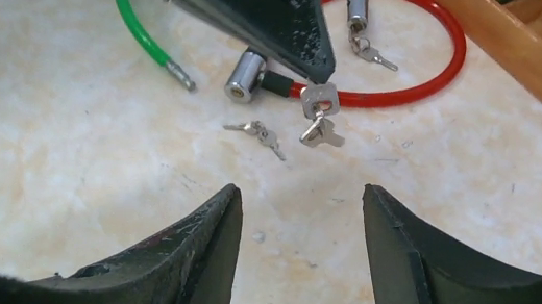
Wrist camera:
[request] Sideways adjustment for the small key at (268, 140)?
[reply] 0.035 metres to the left
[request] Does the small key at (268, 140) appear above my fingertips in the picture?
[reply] yes
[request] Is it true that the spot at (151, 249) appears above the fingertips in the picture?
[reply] no
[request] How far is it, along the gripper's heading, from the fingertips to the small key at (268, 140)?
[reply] 0.135 metres
